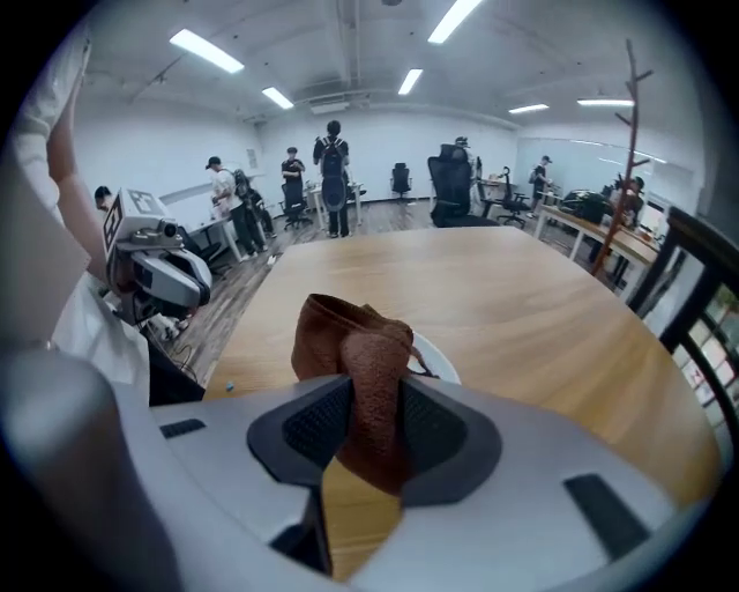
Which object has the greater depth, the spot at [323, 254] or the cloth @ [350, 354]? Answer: spot at [323, 254]
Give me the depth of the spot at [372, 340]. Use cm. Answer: 10.2
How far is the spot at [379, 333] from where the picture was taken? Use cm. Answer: 10.6
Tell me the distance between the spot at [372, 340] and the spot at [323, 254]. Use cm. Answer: 35.9
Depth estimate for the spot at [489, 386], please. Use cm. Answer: 14.3
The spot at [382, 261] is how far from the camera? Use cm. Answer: 36.1
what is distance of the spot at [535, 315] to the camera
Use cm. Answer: 20.6
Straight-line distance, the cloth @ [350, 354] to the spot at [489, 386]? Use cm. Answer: 14.8
